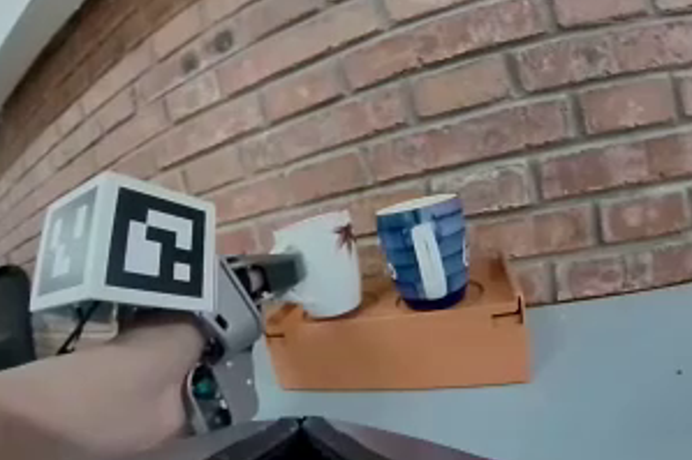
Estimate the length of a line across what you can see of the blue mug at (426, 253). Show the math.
Real size ≈ 6.7 cm
Endpoints: (386, 259), (466, 248)
Size in the image = √((466 − 386)² + (259 − 248)²) = 81 px
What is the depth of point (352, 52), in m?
0.381
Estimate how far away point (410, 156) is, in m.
0.387
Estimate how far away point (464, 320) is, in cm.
25.7
